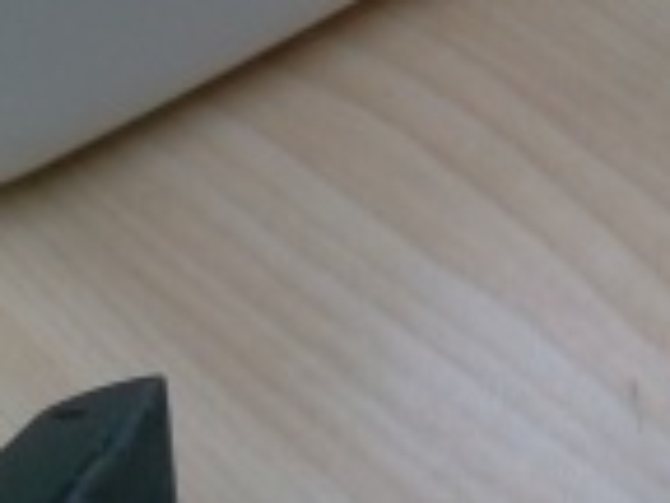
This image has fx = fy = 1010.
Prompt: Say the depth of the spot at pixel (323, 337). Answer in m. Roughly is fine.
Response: 0.17 m.

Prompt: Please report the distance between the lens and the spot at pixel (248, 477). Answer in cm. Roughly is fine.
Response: 15 cm.

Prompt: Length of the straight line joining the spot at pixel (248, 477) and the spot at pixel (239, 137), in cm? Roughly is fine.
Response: 7 cm.

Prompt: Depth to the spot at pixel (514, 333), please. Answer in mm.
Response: 171 mm.

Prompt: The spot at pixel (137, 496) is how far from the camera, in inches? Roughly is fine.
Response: 3 in.

